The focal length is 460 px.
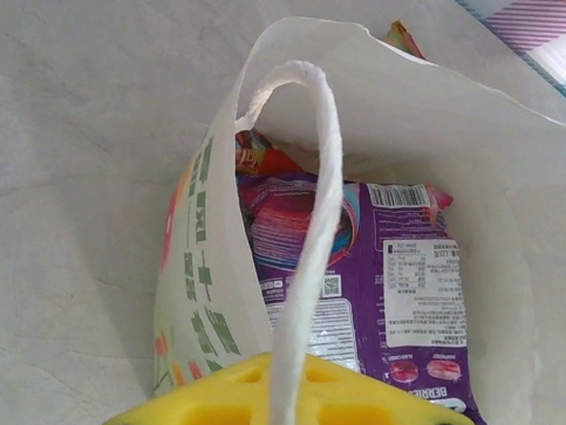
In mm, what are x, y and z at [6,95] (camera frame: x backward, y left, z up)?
(-329, 202, 85)

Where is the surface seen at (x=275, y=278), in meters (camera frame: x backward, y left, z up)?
(-0.243, 0.004, -0.034)

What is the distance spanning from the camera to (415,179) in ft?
0.98

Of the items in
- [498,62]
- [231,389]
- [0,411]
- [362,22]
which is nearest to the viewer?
[231,389]

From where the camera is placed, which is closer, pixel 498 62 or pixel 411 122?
pixel 411 122

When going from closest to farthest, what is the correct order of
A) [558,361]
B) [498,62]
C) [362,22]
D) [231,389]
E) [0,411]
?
[231,389]
[558,361]
[0,411]
[362,22]
[498,62]

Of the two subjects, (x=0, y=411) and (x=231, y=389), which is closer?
(x=231, y=389)

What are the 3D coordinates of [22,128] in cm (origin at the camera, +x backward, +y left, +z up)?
(-33.2, 19.0, 6.2)

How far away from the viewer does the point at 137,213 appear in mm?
365

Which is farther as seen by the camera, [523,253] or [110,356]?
[110,356]

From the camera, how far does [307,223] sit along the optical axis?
9.81 inches

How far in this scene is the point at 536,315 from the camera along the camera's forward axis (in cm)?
24.3

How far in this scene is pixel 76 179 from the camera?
1.133ft

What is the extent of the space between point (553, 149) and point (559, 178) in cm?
1.5

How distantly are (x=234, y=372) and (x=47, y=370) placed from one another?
0.977ft

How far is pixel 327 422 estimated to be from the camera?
71 millimetres

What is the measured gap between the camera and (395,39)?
501mm

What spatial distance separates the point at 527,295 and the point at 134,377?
27.5cm

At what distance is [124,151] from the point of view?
0.36 metres

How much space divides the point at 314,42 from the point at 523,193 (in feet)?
0.45

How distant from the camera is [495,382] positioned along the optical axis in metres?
0.26

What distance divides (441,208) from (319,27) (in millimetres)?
153

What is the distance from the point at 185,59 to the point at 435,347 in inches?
12.09
